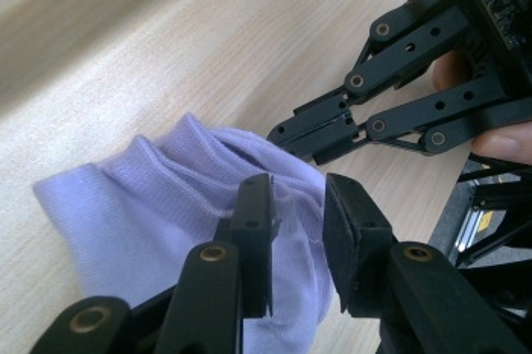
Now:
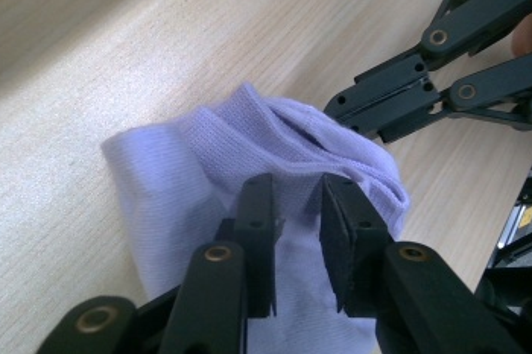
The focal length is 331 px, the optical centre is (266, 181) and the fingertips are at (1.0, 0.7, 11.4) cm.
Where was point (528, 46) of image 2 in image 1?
[442, 83]
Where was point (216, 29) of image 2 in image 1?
[176, 67]
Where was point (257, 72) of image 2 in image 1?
[212, 103]
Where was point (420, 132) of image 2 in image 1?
[355, 154]
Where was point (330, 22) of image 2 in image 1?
[278, 58]
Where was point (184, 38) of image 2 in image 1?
[147, 75]
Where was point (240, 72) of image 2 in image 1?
[197, 103]
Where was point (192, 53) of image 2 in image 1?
[154, 88]
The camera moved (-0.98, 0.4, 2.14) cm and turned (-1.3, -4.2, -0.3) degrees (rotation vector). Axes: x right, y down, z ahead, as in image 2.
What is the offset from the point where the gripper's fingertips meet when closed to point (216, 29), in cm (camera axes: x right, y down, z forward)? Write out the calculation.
Match in image 1: (176, 67)
Lens distortion: small
With the camera's turn undone = (176, 67) rotated by (1.3, 4.2, 0.3) degrees = (202, 60)
Parallax in y = 60 - 29 = 31 px
Pixels from centre = 60 - 181 = -121 px
Depth = (focal length * move down - pixels from centre * move ahead) / parallax = (331 * 0.4 - (-121) * 2.14) / 31 = (132.4 - (-258.94)) / 31 = 391.34 / 31 = 12.6 cm
Right of the camera = (x - centre x) * depth / focal length = (216 - 266) * 12.6 / 331 = -1.9 cm
Down from the camera = (y - centre y) * depth / focal length = (29 - 181) * 12.6 / 331 = -5.8 cm
Offset = (right, down, depth) - fingertips = (-1.9, -5.8, 12.6) - (1.0, 0.7, 11.4) = (-2.9, -6.5, 1.2) cm
Between the fingers? no
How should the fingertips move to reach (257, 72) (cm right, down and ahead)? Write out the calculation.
Match in image 1: (212, 103)
Lens distortion: small
With the camera's turn undone = (212, 103) rotated by (1.3, 4.2, 0.3) degrees = (237, 96)
Parallax in y = 96 - 72 = 24 px
Pixels from centre = 96 - 181 = -85 px
Depth = (focal length * move down - pixels from centre * move ahead) / parallax = (331 * 0.4 - (-85) * 2.14) / 24 = (132.4 - (-181.9)) / 24 = 314.3 / 24 = 13.1 cm
Right of the camera = (x - centre x) * depth / focal length = (257 - 266) * 13.1 / 331 = -0.4 cm
Down from the camera = (y - centre y) * depth / focal length = (72 - 181) * 13.1 / 331 = -4.3 cm
Offset = (right, down, depth) - fingertips = (-0.4, -4.3, 13.1) - (1.0, 0.7, 11.4) = (-1.4, -5.0, 1.7) cm
Between the fingers? no
